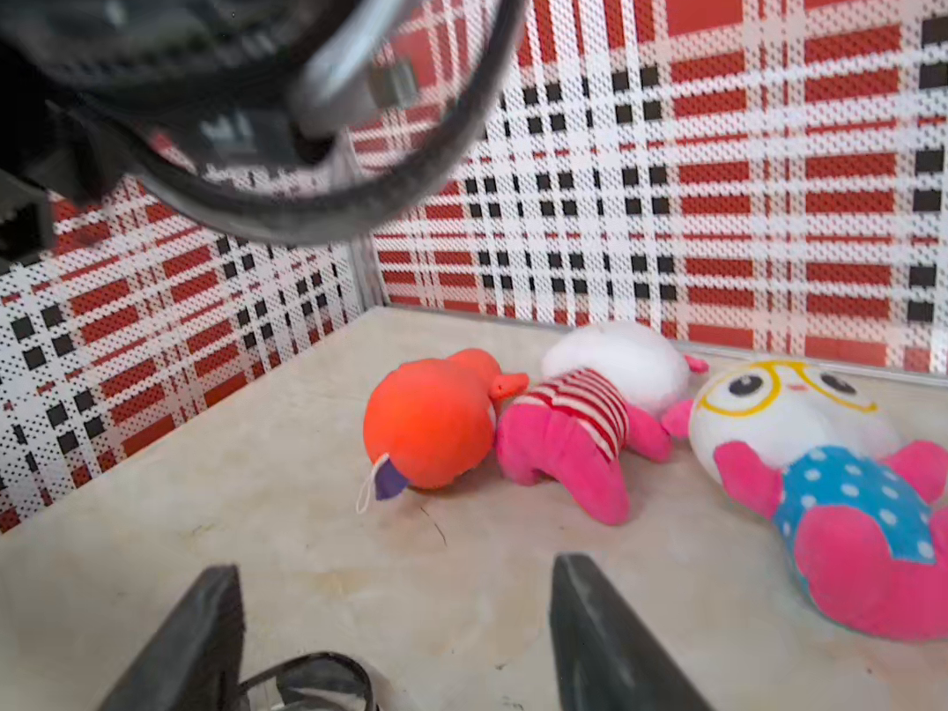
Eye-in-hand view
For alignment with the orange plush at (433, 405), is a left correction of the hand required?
no

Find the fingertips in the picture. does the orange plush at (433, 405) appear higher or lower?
higher

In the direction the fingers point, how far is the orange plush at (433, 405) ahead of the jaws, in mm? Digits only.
319

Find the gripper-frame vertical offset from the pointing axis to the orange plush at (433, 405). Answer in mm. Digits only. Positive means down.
212

